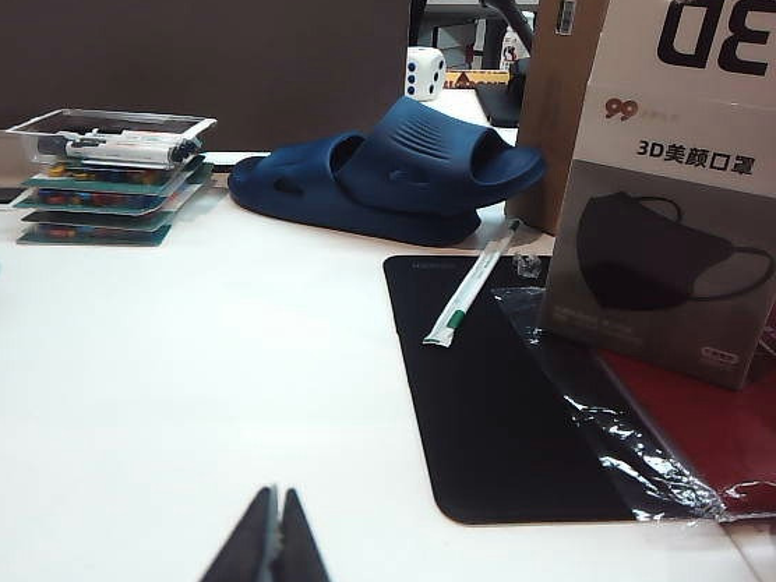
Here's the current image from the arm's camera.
Quick one: lateral offset from the jaws to the mask box at (662, 270)?
A. right by 19.5 centimeters B. left by 19.5 centimeters
Answer: A
How far must I push the gripper forward so the fingertips line up with the mask box at (662, 270)?
A. 12.4 centimeters B. 25.8 centimeters
Answer: B
